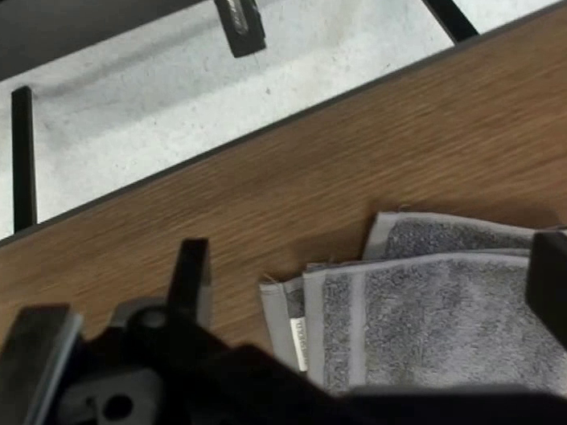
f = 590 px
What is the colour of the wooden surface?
The wooden surface is brown.

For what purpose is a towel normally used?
A towel is normally used for drying or wiping things.

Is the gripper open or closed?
It is open.

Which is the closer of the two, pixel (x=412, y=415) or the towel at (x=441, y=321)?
pixel (x=412, y=415)

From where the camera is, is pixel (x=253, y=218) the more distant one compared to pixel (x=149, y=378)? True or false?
true

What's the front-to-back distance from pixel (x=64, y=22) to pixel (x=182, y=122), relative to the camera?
78.1 cm

